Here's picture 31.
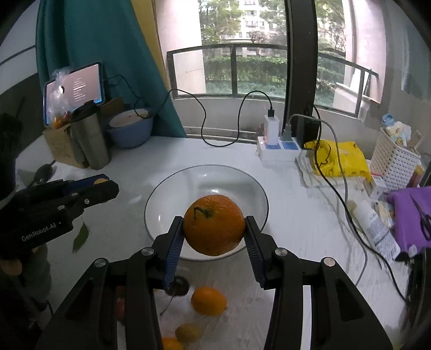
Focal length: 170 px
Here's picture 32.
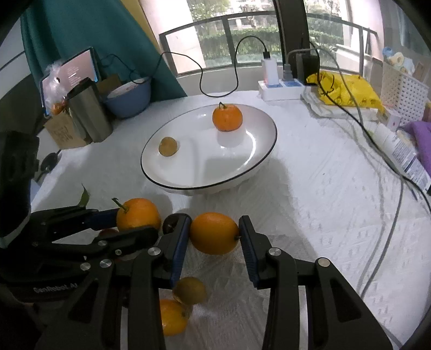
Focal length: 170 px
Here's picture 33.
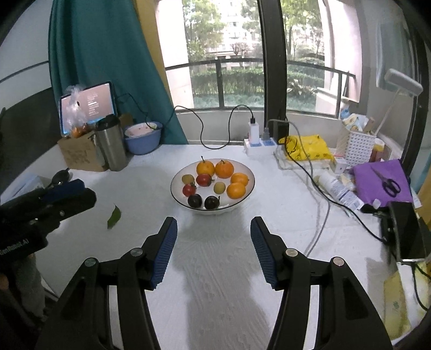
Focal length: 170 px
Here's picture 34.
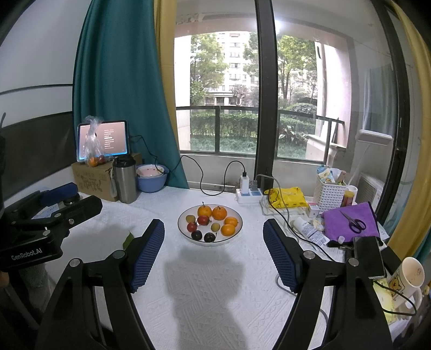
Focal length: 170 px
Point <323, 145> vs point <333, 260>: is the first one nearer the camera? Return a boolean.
false

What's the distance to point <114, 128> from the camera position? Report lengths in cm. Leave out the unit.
62.9

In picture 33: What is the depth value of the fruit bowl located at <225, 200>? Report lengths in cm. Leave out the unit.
32.8

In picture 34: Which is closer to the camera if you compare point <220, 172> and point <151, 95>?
point <151, 95>

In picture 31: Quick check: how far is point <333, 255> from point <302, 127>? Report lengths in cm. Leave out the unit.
25.5

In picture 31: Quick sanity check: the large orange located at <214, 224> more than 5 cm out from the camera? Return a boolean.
true

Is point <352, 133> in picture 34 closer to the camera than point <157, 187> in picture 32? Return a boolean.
false

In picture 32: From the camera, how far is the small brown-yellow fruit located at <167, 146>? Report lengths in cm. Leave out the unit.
21.8

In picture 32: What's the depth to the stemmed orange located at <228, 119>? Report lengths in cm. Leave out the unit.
22.1

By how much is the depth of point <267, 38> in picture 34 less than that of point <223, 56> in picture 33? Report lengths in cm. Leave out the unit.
109.9

